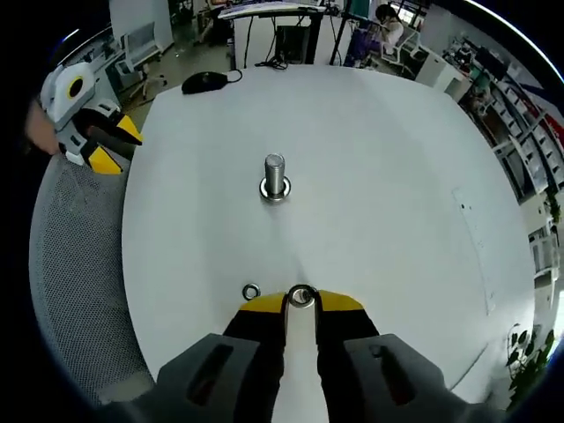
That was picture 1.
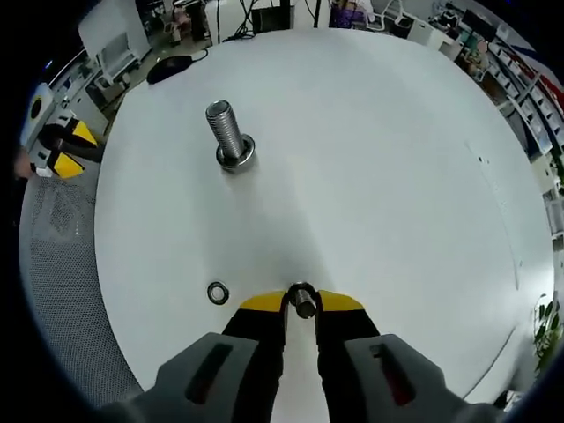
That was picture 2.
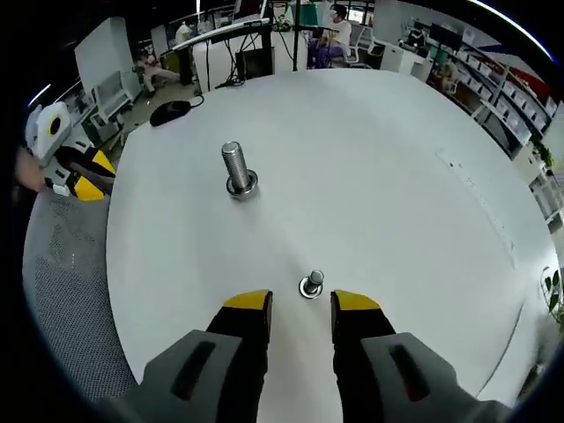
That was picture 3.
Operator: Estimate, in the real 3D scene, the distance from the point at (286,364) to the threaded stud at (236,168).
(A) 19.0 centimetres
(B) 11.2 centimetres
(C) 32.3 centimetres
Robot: A
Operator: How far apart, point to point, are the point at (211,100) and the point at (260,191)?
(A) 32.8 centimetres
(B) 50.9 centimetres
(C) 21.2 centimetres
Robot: A
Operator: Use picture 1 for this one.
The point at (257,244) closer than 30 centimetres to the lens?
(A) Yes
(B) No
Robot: A
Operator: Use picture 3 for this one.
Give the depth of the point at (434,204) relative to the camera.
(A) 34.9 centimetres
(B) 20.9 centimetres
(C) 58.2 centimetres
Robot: B
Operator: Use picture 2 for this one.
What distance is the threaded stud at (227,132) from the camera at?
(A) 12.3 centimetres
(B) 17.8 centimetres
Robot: A
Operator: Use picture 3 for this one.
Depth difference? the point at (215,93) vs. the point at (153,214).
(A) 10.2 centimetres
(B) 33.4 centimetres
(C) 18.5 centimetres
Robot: C
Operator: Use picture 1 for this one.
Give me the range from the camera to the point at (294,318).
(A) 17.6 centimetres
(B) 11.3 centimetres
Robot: A
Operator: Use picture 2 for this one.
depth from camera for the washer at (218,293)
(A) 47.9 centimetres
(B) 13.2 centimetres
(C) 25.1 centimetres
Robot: B
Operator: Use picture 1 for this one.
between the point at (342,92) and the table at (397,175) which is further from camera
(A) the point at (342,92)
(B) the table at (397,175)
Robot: A
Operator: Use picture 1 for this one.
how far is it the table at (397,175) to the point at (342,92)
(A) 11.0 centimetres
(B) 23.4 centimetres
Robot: B
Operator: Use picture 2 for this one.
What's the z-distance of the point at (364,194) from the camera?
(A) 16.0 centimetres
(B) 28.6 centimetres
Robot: A
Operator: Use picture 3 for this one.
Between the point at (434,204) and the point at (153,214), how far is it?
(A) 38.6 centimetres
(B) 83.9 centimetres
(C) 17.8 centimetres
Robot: A
